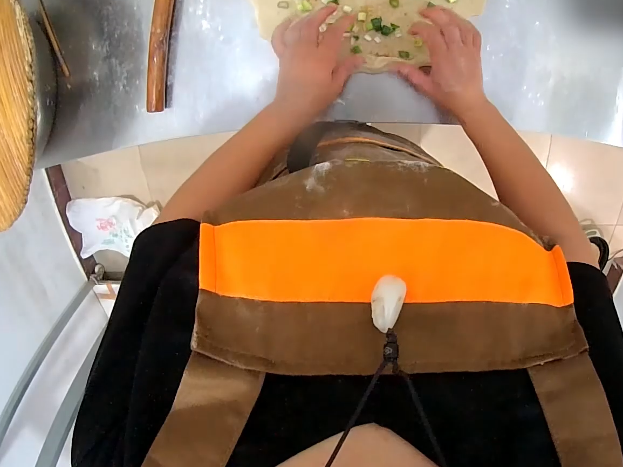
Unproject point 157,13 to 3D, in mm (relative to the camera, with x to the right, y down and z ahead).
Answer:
(-229, -313, 360)

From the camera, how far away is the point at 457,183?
217 mm

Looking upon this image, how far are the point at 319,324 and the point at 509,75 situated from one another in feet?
1.476

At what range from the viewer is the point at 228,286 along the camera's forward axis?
179mm

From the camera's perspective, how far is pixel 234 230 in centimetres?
20.1

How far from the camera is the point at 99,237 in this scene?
5.046ft

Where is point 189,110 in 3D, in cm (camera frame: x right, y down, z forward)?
(-19.1, -18.8, 46.1)

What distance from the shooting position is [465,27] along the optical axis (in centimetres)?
30.1

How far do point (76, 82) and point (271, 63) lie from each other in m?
0.376

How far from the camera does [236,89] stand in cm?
44.2

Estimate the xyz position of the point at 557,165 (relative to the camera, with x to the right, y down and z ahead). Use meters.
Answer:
(1.082, -0.319, 1.158)

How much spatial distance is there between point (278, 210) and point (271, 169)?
14.1 centimetres

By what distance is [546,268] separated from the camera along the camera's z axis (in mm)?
179

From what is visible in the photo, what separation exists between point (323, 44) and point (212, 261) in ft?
0.949

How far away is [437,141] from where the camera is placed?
1.180 metres

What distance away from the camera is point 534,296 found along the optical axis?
168 millimetres
